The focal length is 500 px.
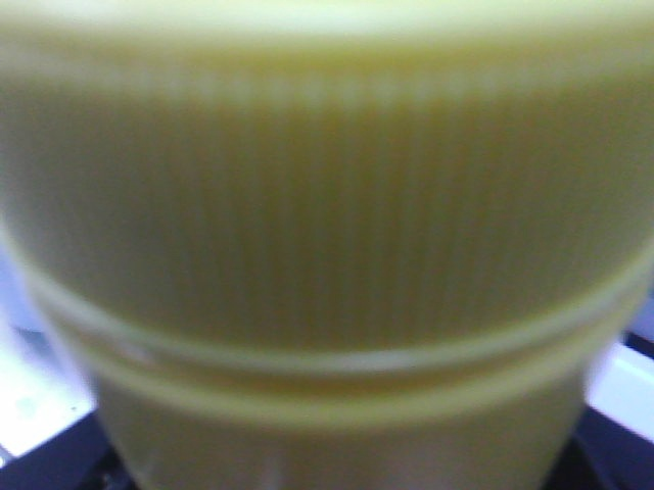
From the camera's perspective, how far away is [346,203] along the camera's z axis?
0.200ft

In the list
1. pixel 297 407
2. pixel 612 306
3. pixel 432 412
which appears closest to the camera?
pixel 297 407

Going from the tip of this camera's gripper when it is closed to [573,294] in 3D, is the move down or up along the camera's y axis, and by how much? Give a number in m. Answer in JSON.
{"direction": "up", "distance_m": 0.021}

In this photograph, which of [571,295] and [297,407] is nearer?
[297,407]

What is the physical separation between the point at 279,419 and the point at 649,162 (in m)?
0.070

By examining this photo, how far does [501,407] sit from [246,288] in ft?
0.149

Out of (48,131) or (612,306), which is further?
(612,306)

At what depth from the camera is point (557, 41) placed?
0.071 m

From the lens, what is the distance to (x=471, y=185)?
0.064m

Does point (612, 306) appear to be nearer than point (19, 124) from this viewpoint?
No

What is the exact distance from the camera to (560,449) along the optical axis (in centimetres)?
6.6

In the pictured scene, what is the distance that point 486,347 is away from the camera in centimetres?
7.4

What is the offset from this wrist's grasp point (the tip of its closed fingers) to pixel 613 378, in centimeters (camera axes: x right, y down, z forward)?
(20.3, 7.1, 24.4)

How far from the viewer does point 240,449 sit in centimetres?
7.1

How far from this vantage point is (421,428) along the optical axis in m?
0.057

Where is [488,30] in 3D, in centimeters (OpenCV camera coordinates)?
(2.2, -2.8, 6.9)

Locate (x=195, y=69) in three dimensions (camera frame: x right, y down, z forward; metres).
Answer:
(-0.015, -0.020, 0.061)

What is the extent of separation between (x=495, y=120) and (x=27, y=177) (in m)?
0.062

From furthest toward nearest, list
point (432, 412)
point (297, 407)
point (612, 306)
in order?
1. point (612, 306)
2. point (432, 412)
3. point (297, 407)

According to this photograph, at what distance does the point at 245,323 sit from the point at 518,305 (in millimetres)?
41

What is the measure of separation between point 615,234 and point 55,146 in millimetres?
88

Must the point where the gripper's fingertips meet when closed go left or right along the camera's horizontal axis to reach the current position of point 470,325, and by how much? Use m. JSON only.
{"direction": "right", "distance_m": 0.018}

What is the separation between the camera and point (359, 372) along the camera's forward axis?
0.212 feet

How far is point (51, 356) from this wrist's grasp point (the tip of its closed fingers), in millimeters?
206

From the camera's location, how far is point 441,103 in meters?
0.063

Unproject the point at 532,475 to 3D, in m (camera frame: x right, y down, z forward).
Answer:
(0.026, 0.030, 0.062)

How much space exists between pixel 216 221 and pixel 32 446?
0.229 metres
